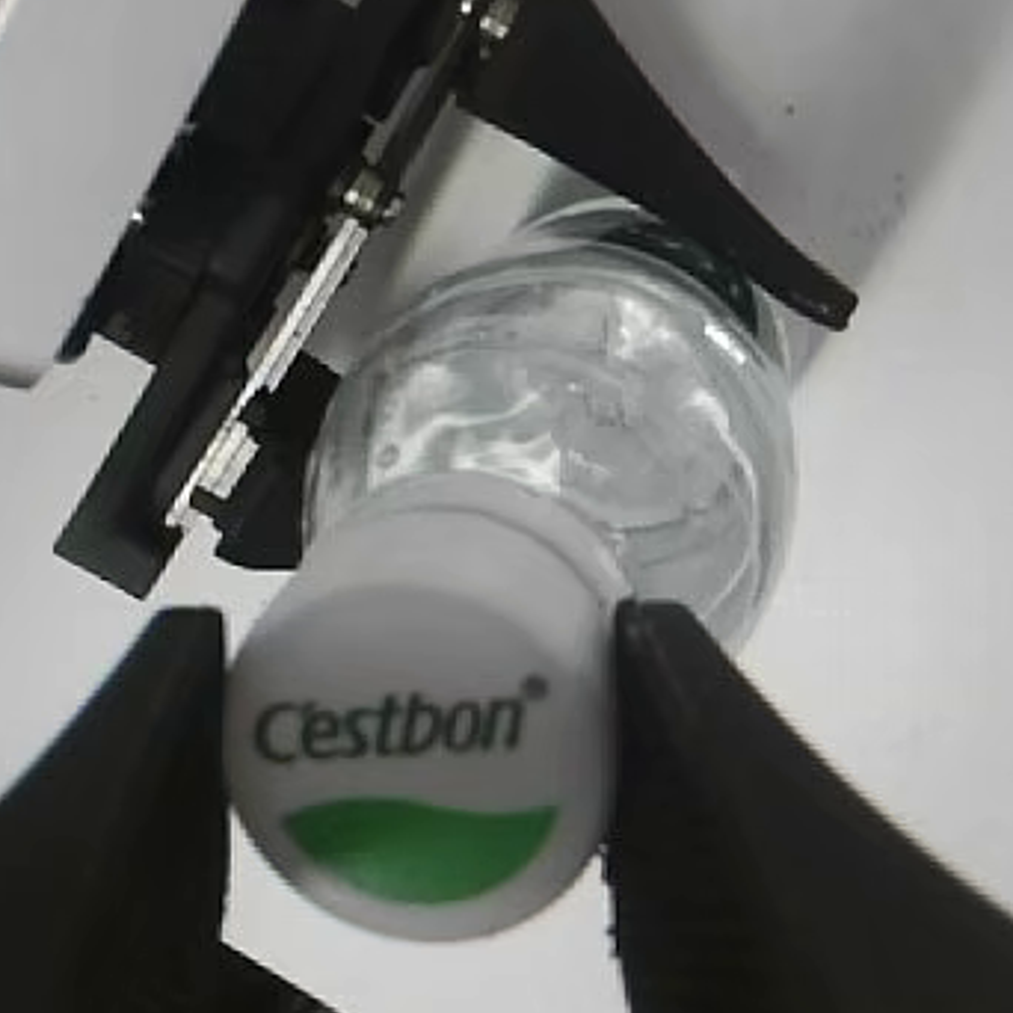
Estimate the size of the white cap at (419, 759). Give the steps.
Actual size ≈ 3.5 cm
Edges: (409, 937), (435, 479)
Apparent size = sqrt((435 - 409)^2 + (937 - 479)^2) = 459 px
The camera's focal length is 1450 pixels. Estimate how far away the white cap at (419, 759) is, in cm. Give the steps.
Distance = focal length * actual size / apparent size = 1450 * 3.5 / 459 = 11.1 cm
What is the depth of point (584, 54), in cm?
20.6
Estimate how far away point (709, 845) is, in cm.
8.9
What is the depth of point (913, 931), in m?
0.074
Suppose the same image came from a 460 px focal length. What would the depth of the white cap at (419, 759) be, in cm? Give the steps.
Distance = focal length * actual size / apparent size = 460 * 3.5 / 459 = 3.5 cm
